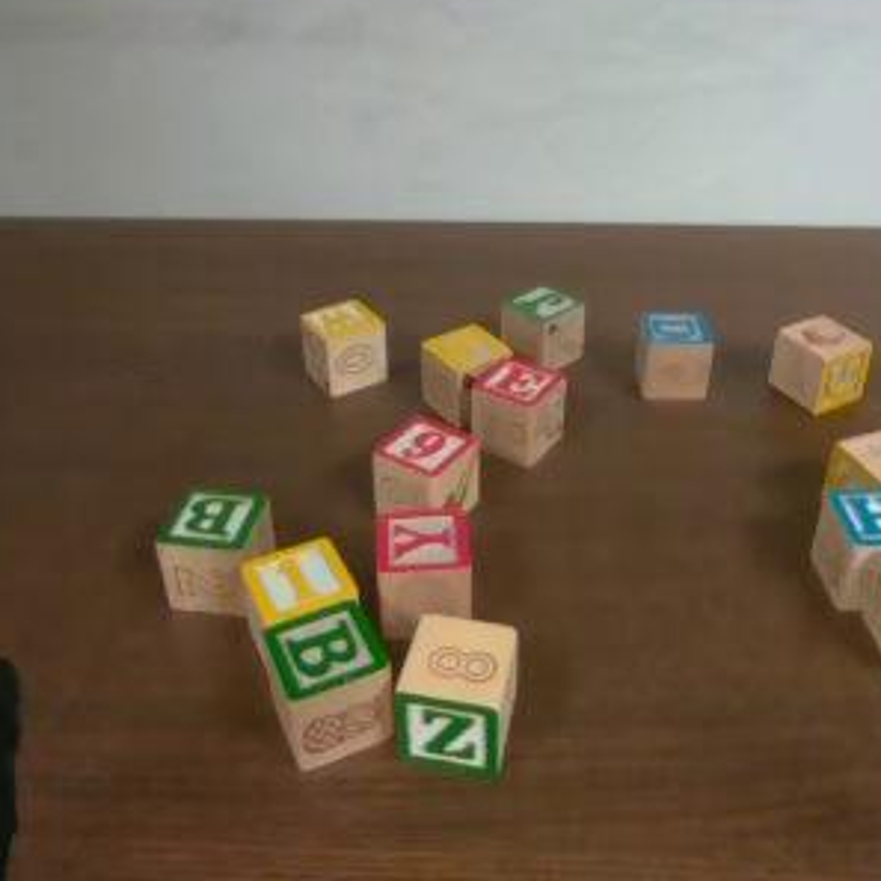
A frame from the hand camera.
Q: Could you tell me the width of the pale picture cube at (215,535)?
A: 0.033 m.
